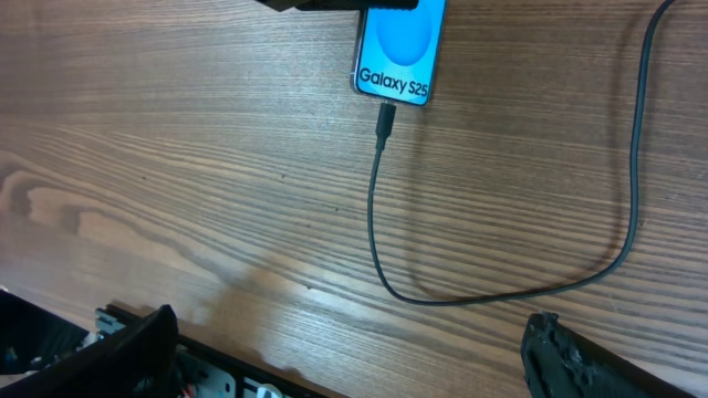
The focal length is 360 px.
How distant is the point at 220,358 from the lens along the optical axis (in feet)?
1.282

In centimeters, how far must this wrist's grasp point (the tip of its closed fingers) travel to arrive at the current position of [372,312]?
24.0

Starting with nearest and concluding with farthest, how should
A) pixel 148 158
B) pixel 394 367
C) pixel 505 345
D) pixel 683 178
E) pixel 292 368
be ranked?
1. pixel 683 178
2. pixel 505 345
3. pixel 394 367
4. pixel 292 368
5. pixel 148 158

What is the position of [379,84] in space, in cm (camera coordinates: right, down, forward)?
(2.3, -9.0, 28.4)

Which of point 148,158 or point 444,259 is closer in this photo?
point 444,259

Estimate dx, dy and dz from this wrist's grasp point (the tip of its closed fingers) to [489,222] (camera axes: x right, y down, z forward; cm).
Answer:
(10.7, -1.6, 17.9)

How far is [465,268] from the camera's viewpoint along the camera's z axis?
0.285 m

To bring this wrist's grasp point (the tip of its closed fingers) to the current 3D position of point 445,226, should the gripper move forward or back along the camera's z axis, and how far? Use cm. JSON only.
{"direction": "forward", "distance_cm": 19.3}

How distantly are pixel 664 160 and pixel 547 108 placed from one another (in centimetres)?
7.7

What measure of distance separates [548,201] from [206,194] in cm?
32.6

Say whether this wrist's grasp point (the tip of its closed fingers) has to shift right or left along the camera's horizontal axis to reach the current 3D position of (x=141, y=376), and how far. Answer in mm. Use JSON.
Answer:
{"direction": "left", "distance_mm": 47}

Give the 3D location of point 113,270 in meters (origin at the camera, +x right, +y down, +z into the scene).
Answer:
(-0.315, 0.096, 0.472)

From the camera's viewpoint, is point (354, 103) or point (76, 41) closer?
point (354, 103)

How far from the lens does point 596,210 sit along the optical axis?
9.63 inches

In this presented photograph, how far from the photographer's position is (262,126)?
13.75 inches

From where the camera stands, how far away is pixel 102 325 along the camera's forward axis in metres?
0.459

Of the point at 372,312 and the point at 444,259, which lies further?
the point at 372,312

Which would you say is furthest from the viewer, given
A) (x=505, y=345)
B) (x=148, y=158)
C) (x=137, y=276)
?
(x=137, y=276)

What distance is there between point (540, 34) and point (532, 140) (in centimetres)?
7.3

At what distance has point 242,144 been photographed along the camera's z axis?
36.1 centimetres

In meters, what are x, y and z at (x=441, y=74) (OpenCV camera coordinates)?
(0.071, -0.095, 0.276)

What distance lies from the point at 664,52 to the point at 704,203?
98 millimetres

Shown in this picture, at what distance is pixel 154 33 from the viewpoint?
15.62 inches

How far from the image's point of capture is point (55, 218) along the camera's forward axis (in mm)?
513

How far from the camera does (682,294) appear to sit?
23.1cm

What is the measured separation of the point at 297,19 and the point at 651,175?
0.298 meters

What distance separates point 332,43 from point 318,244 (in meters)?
0.181
